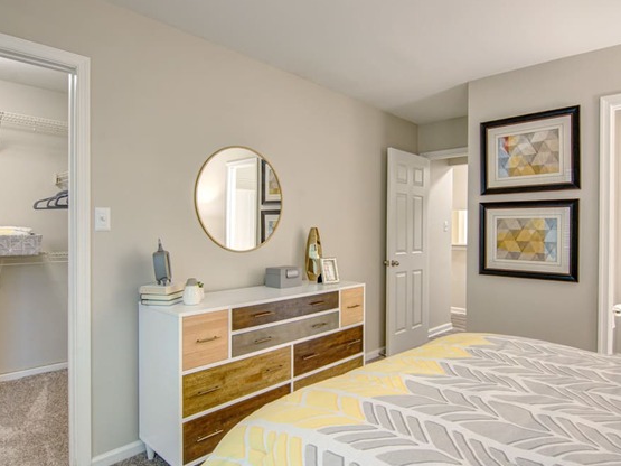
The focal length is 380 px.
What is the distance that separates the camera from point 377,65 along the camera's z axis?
2.84 meters

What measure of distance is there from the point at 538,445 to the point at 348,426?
0.46 meters

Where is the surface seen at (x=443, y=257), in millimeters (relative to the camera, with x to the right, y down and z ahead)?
(1715, 310, 4862)

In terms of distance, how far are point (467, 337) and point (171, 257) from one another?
1731 mm

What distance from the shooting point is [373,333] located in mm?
3770

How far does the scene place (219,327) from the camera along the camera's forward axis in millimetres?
2037

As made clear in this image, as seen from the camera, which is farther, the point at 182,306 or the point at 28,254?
the point at 28,254

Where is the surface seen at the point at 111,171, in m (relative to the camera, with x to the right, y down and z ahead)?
(-1.08, -0.33, 2.10)

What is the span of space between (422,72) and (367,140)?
92 cm

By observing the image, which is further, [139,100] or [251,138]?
[251,138]

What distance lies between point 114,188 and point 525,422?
2.12 m

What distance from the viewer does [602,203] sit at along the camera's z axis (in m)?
2.53

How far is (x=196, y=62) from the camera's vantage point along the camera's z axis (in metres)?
2.45

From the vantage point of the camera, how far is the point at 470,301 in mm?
3177

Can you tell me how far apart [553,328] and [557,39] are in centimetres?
198

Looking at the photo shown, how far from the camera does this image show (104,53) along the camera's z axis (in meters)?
2.07

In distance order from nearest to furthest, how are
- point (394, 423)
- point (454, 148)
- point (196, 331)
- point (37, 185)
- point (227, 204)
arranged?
1. point (394, 423)
2. point (196, 331)
3. point (227, 204)
4. point (37, 185)
5. point (454, 148)

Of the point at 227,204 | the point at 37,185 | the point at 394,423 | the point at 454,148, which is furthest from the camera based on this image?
the point at 454,148

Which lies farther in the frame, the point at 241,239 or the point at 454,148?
the point at 454,148

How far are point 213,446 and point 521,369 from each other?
1577mm

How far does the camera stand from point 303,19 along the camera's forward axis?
222cm

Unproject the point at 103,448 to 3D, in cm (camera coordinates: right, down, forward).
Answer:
(-111, 115, 206)

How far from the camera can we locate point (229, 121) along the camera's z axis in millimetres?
2637
